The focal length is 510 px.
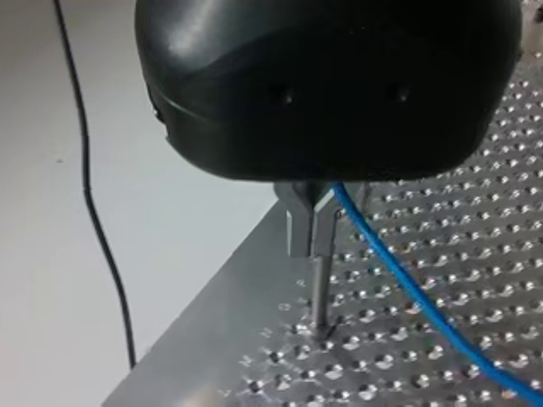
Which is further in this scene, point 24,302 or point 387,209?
point 24,302

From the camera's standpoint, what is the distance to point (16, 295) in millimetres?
1114

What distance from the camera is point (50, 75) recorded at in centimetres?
165.5

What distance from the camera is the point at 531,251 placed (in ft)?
1.063

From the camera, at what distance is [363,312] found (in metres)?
0.300

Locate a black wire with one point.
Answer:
(97, 224)

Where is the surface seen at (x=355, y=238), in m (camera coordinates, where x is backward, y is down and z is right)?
(-0.338, 0.023, 0.055)

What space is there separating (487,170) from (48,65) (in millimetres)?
1643

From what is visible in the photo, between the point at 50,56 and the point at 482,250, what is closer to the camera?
the point at 482,250

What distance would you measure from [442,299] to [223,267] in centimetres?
13.3

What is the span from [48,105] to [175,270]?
744 millimetres

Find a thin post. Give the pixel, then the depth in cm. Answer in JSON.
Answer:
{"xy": [318, 297], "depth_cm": 26.7}

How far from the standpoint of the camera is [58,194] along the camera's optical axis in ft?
4.295

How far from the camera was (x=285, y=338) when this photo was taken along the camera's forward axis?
0.288 m

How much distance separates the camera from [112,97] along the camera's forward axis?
157.5 cm

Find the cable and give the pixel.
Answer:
(406,282)

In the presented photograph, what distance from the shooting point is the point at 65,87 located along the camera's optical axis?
5.289 ft

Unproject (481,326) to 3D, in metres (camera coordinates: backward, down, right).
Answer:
(-0.291, 0.070, 0.119)

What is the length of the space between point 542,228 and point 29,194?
1253mm

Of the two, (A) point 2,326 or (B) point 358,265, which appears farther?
(A) point 2,326
